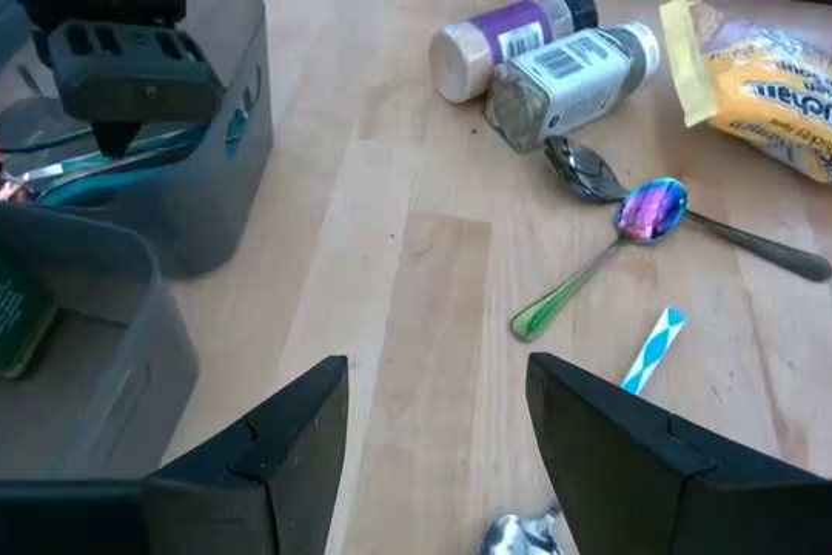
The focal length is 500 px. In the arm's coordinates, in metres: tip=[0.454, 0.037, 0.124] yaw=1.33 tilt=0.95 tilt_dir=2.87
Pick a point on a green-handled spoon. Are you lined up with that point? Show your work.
Green-handled spoon: at (615, 248)
Spot straight below the gripper: (399, 490)
Offset right in the image ≈ 0.123 m
Offset up in the image ≈ 0.126 m
Image right, in the arm's axes = (cos(yaw), sin(yaw)) = (cos(1.33), sin(1.33)) = (0.238, 0.971)
Image up, in the arm's axes = (-sin(yaw), cos(yaw)) = (-0.971, 0.238)
Move = offset right * image right + offset up * image up = 0.123 * (0.238, 0.971) + 0.126 * (-0.971, 0.238) = (-0.093, 0.149) m
New position = tip + move = (0.454, 0.037) + (-0.093, 0.149) = (0.361, 0.186) m
Length of the move = sqrt((-0.093)^2 + 0.149^2) = 0.176 m
Lined up (within 0.02 m)? 0.176 >= 0.02, so no
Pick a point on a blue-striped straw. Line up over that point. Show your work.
Blue-striped straw: at (655, 347)
Spot straight below the gripper: (399, 490)
Offset right in the image ≈ 0.125 m
Offset up in the image ≈ 0.064 m
Image right, in the arm's axes = (cos(yaw), sin(yaw)) = (cos(1.33), sin(1.33)) = (0.238, 0.971)
Image up, in the arm's axes = (-sin(yaw), cos(yaw)) = (-0.971, 0.238)
Move = offset right * image right + offset up * image up = 0.125 * (0.238, 0.971) + 0.064 * (-0.971, 0.238) = (-0.032, 0.137) m
New position = tip + move = (0.454, 0.037) + (-0.032, 0.137) = (0.422, 0.174) m
Length of the move = sqrt((-0.032)^2 + 0.137^2) = 0.141 m
Lined up before moving (within 0.02 m)? 0.141 >= 0.02, so no
